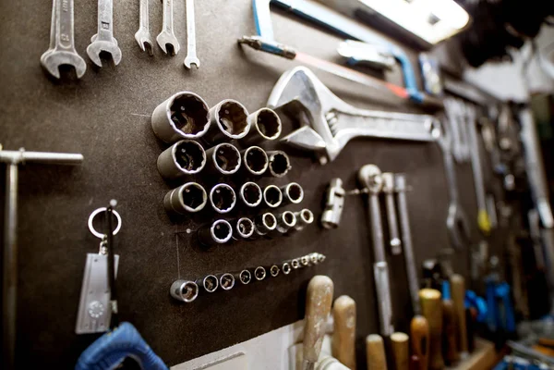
Camera-to-adjustable wrench near (340, 117) range?
=> 53.1 centimeters
Of the two, the hex socket near (181, 117) and the spot at (81, 199), which is closest to the camera?
=> the spot at (81, 199)
Estimate the camera's range to the metal ring near (92, 218).
=> 34.6 centimeters
Can you tell how far the chisel wooden handle near (316, 316) is from the camera?
=> 43.0 centimeters
Depth check: is the spot at (410, 145) in front of the spot at (291, 314) from the camera's point of view? Answer yes or no.
=> no
what depth is the spot at (428, 213) at
=> 67.7 centimeters
What is the true 3D distance from the adjustable wrench near (340, 117) to the spot at (291, 314)?
=> 27.3 centimeters
